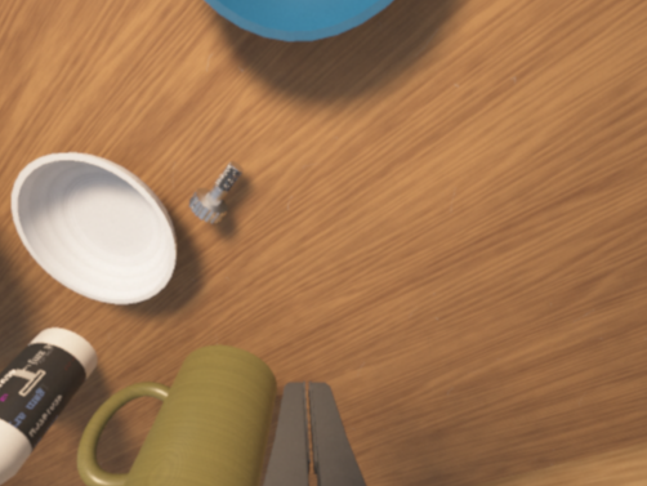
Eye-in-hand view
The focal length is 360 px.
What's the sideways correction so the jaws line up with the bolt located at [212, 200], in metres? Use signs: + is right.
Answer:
-0.043
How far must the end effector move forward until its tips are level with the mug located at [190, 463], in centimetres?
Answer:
4.0
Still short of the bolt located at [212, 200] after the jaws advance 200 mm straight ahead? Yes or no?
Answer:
No
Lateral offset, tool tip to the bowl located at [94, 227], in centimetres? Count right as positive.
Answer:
-11.8
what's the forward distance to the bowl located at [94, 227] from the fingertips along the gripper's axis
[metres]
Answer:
0.129
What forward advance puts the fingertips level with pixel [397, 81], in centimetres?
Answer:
11.0
